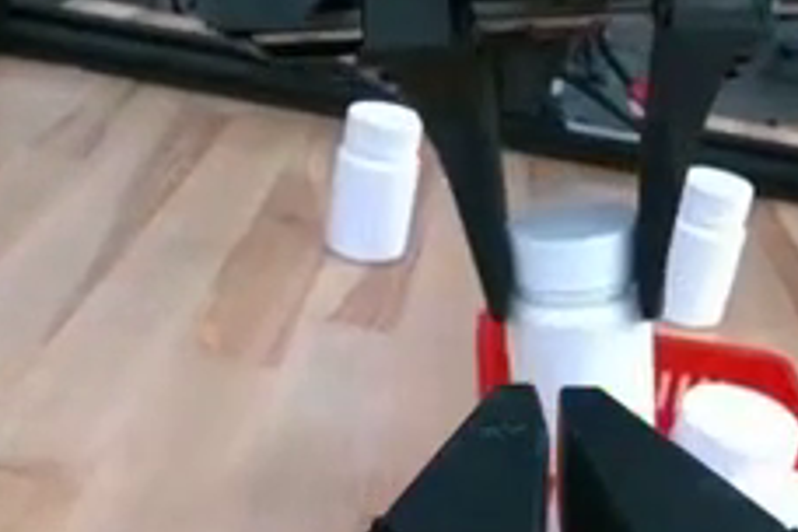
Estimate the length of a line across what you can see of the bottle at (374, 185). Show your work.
True span ≈ 7.8 cm
Endpoints: (365, 262), (385, 102)
Span in pixels = √((385 − 365)² + (262 − 102)²) = 161 px
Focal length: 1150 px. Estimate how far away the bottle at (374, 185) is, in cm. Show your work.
Distance from the camera = focal length × true span / span in pixels = 1150 × 7.8 / 161 = 55.7 cm
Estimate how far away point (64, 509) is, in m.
0.352
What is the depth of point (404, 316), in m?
0.512
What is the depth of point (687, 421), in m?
0.316
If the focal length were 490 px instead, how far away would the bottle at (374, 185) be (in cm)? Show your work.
Distance from the camera = focal length × true span / span in pixels = 490 × 7.8 / 161 = 23.7 cm
